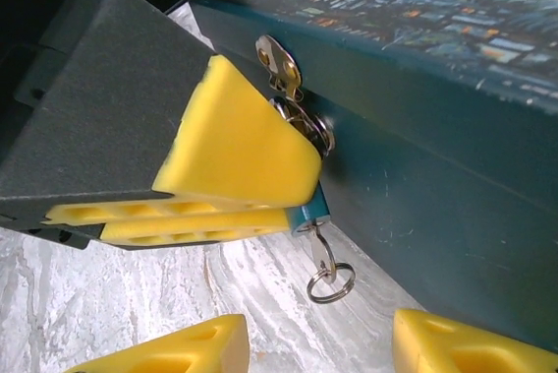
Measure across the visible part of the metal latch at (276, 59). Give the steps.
Real span: about 1.8 cm
Opposite edges: (263, 34), (296, 96)
Span in the image = sqrt((296 - 263)^2 + (96 - 34)^2) = 70 px
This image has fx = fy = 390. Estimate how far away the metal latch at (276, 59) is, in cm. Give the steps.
Distance = focal length * real span / span in the image = 390 * 1.8 / 70 = 10.0 cm
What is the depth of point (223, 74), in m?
0.088
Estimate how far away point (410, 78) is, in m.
0.063
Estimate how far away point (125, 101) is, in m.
0.085
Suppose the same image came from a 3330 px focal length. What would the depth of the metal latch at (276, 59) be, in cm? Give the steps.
Distance = focal length * real span / span in the image = 3330 * 1.8 / 70 = 85.6 cm
